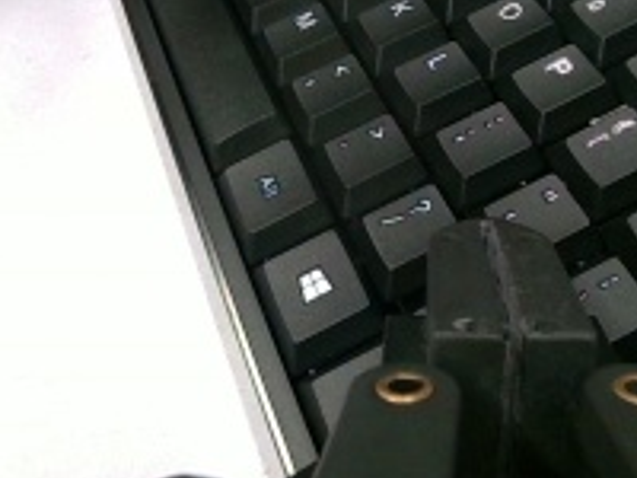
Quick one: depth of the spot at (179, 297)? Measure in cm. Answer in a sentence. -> Relative to the camera, the spot at (179, 297) sits at a depth of 14.8 centimetres.
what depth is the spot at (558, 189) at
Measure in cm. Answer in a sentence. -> Judging by eye, the spot at (558, 189) is 11.4 centimetres from the camera.
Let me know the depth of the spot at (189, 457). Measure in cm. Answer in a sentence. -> The distance between the lens and the spot at (189, 457) is 13.0 centimetres.
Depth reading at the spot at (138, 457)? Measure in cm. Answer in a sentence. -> Looking through the camera, the spot at (138, 457) is about 13.3 centimetres away.
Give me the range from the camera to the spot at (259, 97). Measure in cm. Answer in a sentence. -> Judging by eye, the spot at (259, 97) is 14.6 centimetres from the camera.
